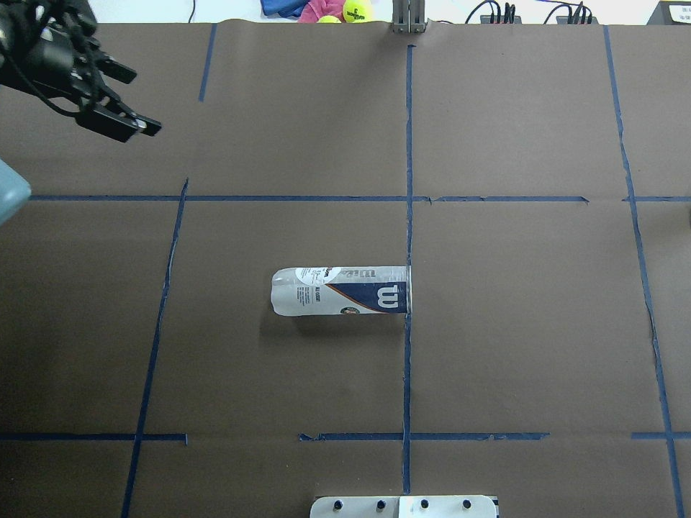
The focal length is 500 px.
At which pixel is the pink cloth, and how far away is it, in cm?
(315, 9), 116.0 cm
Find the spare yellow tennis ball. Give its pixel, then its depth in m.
(354, 11), 1.118 m
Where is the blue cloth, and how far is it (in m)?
(271, 8), 1.174 m
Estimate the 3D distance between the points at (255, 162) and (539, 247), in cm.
53.5
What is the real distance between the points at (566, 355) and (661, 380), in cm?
15.1
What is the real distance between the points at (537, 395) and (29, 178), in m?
0.958
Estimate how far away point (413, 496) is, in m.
0.716
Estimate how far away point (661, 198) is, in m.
0.900
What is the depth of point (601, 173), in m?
0.922
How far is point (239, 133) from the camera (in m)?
0.940
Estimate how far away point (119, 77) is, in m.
0.983
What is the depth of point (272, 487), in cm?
73.0
